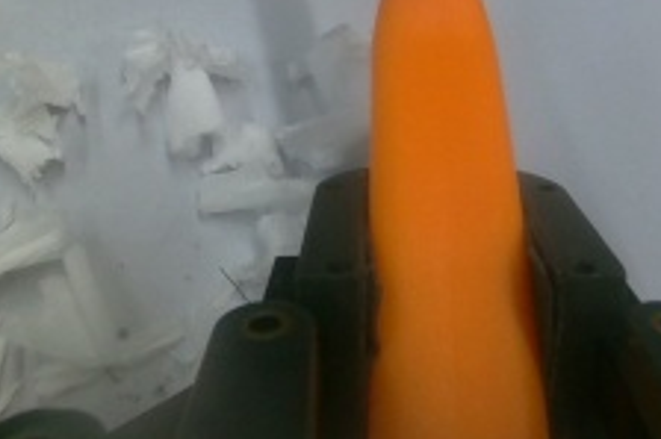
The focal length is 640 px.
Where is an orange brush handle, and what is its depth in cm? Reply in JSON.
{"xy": [455, 437], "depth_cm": 7.3}
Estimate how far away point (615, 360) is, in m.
0.073
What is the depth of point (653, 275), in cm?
17.0
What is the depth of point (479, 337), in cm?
7.8
